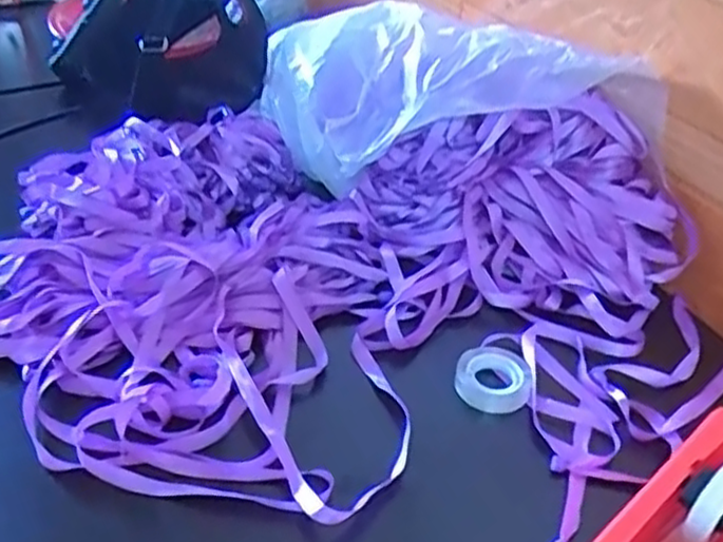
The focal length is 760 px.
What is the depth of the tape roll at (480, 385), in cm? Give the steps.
Endpoints: (453, 380), (531, 380)
True span ≈ 5.0 cm
Span in pixels = 531 - 453 = 78 px
Distance from the camera = focal length · true span / span in pixels = 760 · 5.0 / 78 = 48.7 cm
